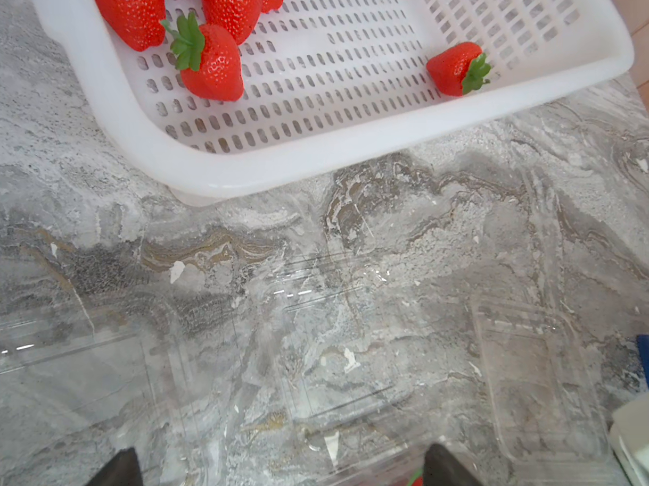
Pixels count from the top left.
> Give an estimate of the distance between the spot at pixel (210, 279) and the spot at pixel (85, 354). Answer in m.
0.071
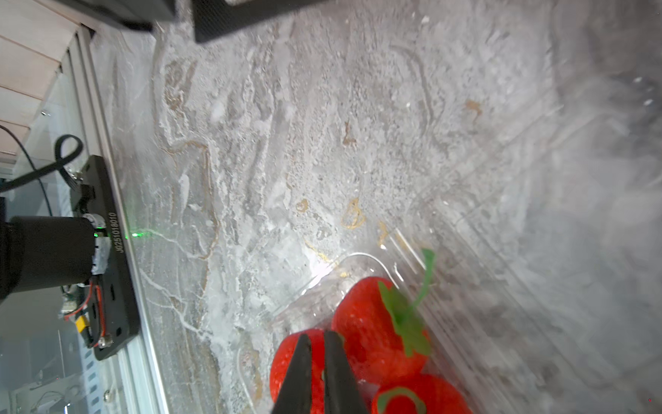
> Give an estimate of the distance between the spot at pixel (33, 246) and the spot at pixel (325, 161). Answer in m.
0.241
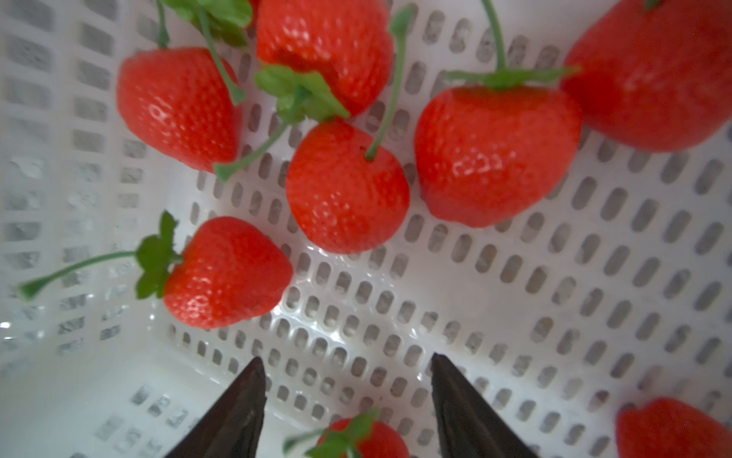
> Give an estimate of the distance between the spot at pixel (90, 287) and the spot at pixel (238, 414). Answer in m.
0.099
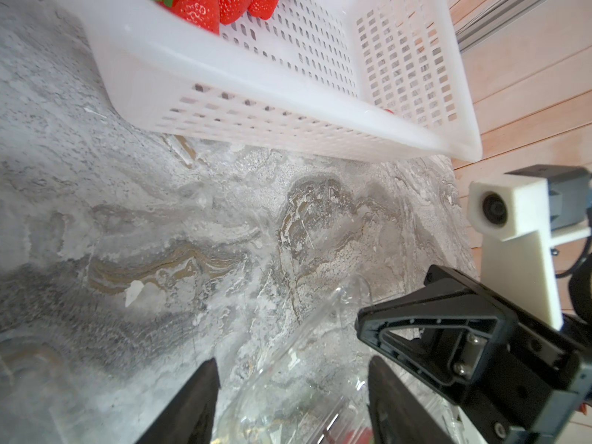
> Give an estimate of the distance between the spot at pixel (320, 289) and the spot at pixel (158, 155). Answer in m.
0.156
